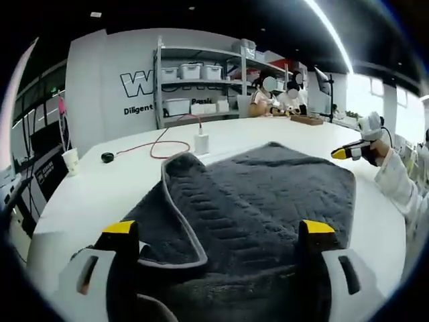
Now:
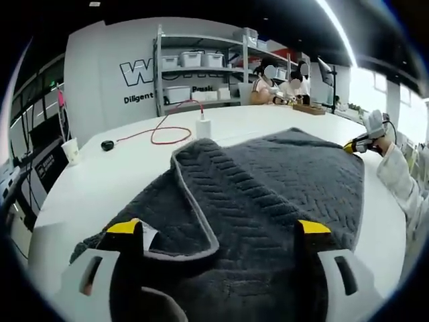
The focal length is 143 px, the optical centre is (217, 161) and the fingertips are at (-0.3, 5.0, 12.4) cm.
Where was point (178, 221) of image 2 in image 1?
[169, 237]
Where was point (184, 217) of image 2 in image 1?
[174, 233]
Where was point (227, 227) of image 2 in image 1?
[215, 241]
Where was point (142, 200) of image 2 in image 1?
[134, 215]
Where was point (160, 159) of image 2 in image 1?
[156, 174]
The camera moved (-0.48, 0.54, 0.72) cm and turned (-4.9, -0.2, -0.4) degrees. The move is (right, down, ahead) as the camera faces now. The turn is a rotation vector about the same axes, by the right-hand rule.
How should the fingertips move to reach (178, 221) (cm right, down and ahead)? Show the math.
In image 1: (169, 237)
Lens distortion: too large to triangulate
Depth ≈ 15.4 cm
Right of the camera ≈ -4.7 cm
Down from the camera ≈ 7.2 cm
Offset = (right, down, depth) - fingertips = (-4.7, 7.2, 15.4) - (-0.3, 5.0, 12.4) = (-4.4, 2.2, 3.0) cm
Between the fingers? no
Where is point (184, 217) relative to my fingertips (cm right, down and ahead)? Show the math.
In image 1: (174, 233)
Lens distortion: too large to triangulate
Depth ≈ 16.0 cm
Right of the camera ≈ -4.0 cm
Down from the camera ≈ 6.8 cm
Offset = (right, down, depth) - fingertips = (-4.0, 6.8, 16.0) - (-0.3, 5.0, 12.4) = (-3.7, 1.8, 3.6) cm
Between the fingers? no
